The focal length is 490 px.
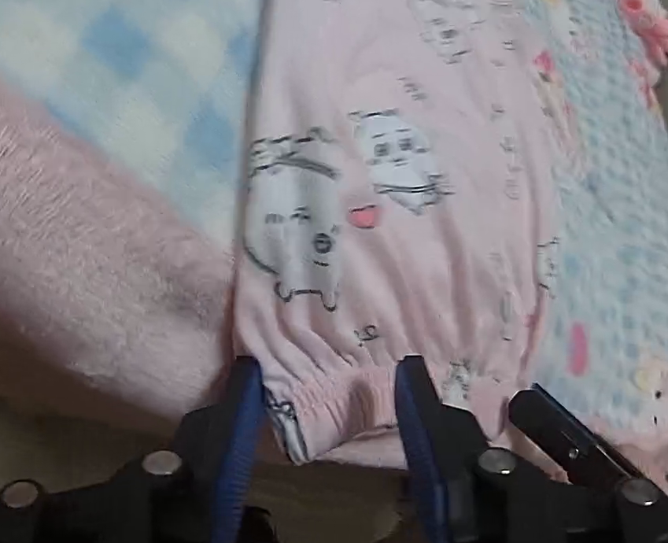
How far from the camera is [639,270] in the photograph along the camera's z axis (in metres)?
0.458

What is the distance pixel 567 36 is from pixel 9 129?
28.00 inches

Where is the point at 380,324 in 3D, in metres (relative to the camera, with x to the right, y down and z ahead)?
(0.013, 0.015, 0.140)

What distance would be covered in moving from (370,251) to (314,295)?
24 millimetres

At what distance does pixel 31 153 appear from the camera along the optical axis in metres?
0.074

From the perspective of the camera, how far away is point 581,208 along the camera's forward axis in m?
0.375

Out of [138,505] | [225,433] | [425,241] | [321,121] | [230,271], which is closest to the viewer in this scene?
[138,505]

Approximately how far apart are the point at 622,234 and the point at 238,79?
0.494 metres

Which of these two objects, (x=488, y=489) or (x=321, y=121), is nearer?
(x=488, y=489)

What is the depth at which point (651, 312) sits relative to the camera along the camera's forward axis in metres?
0.438

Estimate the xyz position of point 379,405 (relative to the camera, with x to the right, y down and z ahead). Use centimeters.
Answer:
(1.3, 3.8, 13.4)

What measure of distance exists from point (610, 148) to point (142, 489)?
0.628 m

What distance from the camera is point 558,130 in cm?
38.8

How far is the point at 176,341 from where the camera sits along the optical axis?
10.6 centimetres

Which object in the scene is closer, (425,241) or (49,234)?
(49,234)

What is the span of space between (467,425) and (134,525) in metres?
0.066

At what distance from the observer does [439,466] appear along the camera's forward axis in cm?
8.0

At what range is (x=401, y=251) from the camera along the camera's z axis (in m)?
0.150

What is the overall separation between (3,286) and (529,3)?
0.580 meters

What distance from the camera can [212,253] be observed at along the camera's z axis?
0.110 metres

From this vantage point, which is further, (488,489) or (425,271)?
(425,271)

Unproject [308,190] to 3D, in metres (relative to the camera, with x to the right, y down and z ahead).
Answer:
(-0.007, -0.022, 0.130)

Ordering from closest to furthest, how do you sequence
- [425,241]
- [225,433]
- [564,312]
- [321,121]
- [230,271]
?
[225,433] < [230,271] < [321,121] < [425,241] < [564,312]
